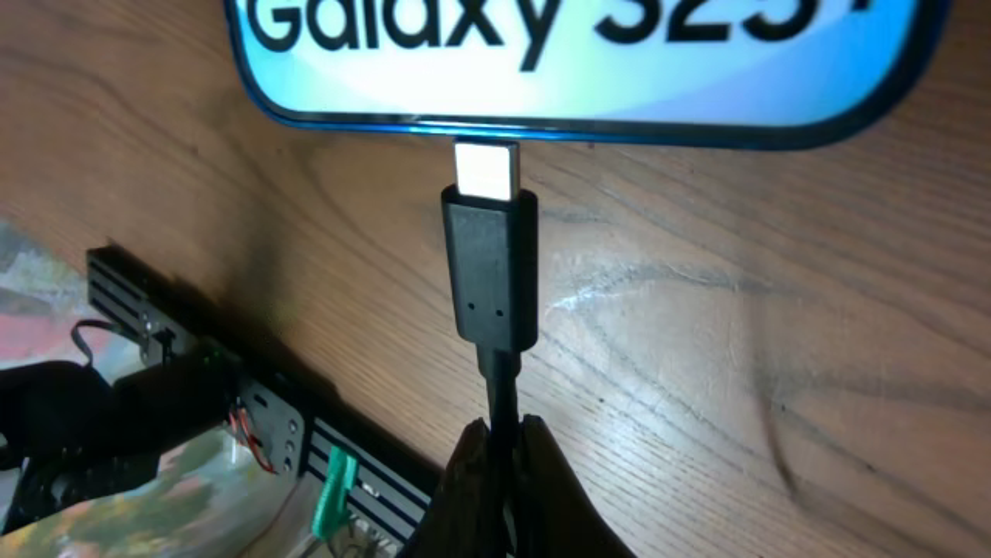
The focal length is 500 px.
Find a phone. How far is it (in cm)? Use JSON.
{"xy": [754, 75], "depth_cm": 4.7}
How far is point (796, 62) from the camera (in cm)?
4.7
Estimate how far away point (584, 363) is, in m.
0.27
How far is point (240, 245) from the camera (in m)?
0.38
